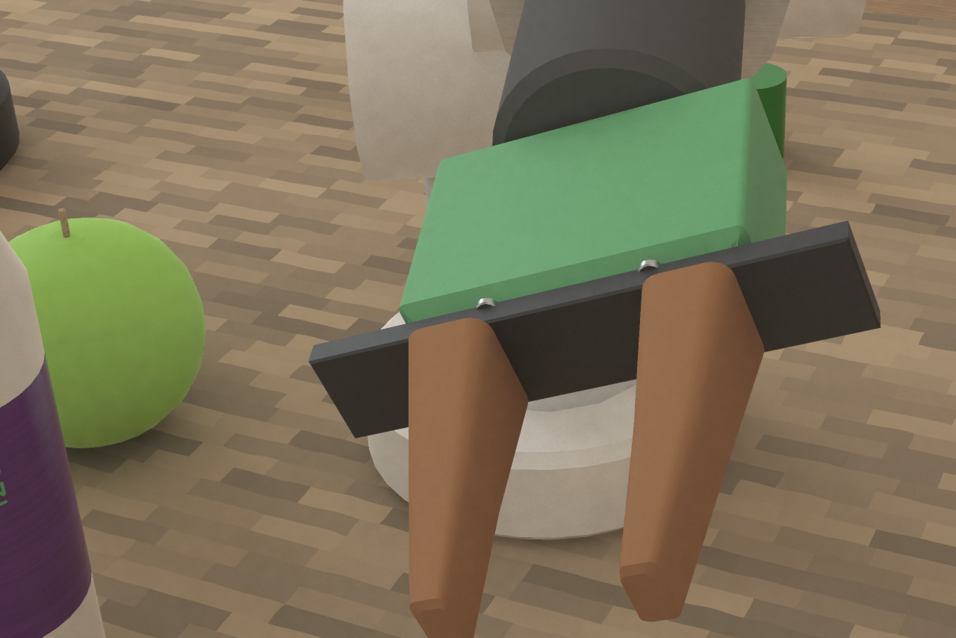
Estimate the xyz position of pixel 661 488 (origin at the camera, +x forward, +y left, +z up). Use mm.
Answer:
(300, -31, -28)

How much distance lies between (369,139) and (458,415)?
0.694 feet

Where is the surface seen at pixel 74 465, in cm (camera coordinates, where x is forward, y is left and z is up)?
(63.9, 14.3, -5.2)

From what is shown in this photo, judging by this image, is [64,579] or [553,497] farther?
[553,497]

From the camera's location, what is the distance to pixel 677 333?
1.064 ft

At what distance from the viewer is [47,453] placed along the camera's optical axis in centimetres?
48.3

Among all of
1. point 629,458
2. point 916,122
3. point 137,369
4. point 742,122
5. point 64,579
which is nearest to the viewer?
point 742,122

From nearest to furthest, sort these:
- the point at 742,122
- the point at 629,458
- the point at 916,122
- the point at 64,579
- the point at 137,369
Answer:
the point at 742,122 < the point at 64,579 < the point at 629,458 < the point at 137,369 < the point at 916,122

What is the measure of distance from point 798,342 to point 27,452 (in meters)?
0.225

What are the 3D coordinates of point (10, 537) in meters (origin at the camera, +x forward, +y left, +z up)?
(0.479, 0.124, -0.058)

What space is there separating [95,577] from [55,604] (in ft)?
0.281

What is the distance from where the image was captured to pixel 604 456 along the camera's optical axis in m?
0.570

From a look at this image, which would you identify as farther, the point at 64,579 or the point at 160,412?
the point at 160,412

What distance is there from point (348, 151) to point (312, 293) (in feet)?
0.433

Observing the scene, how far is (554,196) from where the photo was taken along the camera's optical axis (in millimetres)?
371

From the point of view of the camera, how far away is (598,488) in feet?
1.883

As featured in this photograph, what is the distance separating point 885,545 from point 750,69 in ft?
0.617

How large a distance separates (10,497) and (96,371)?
0.133 m

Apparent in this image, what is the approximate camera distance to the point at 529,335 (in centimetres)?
35.1

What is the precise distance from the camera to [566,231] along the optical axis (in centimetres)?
36.0

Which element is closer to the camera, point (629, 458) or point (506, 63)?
point (506, 63)

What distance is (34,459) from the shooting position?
478 mm

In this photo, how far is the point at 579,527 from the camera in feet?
1.905
